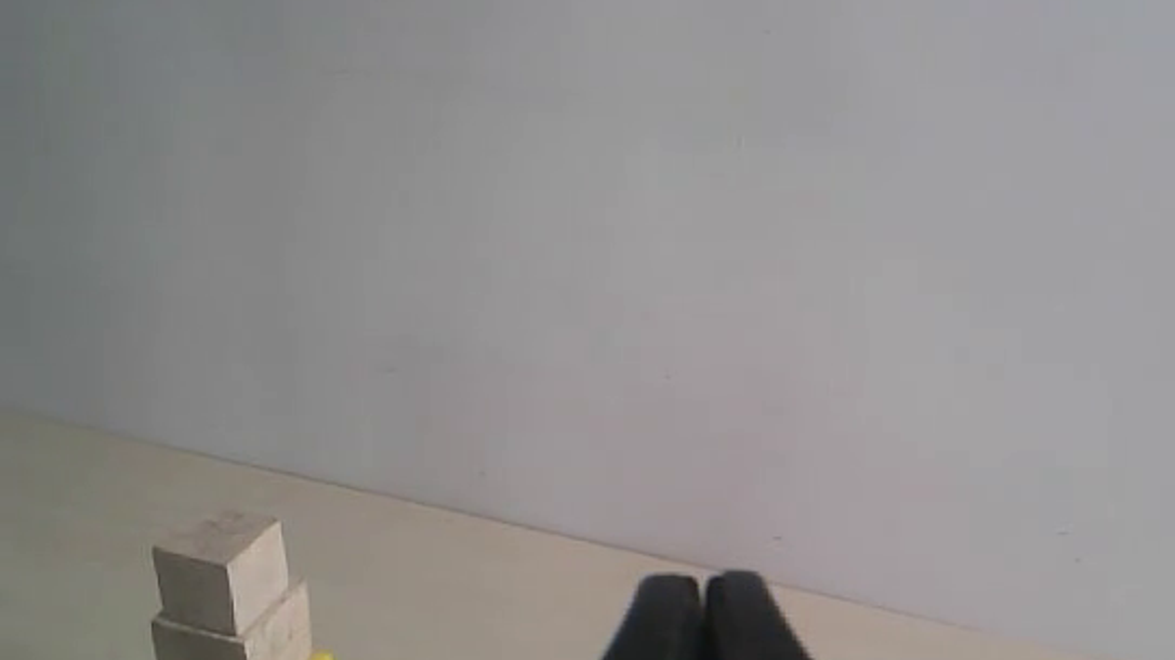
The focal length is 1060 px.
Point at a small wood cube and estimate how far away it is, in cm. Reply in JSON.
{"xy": [223, 570], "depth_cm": 46.4}
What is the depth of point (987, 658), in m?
0.76
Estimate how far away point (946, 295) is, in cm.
68.7
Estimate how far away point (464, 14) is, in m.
0.71
